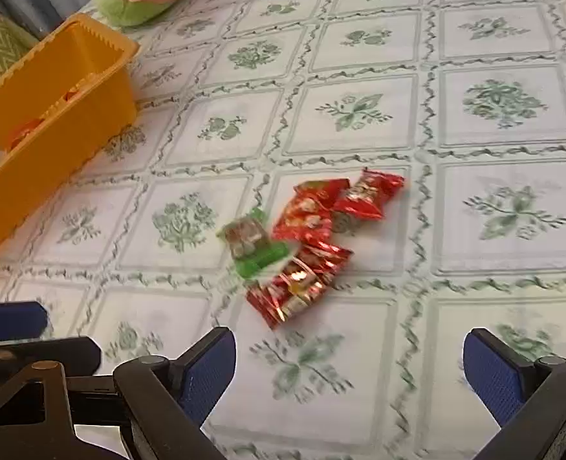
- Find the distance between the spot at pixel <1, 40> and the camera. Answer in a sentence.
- The spot at pixel <1, 40> appears at a camera distance of 1.166 metres.
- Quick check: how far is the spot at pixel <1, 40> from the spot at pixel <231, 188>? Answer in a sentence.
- The distance from the spot at pixel <1, 40> to the spot at pixel <231, 188> is 1.282 metres.
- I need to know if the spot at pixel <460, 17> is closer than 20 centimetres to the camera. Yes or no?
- no
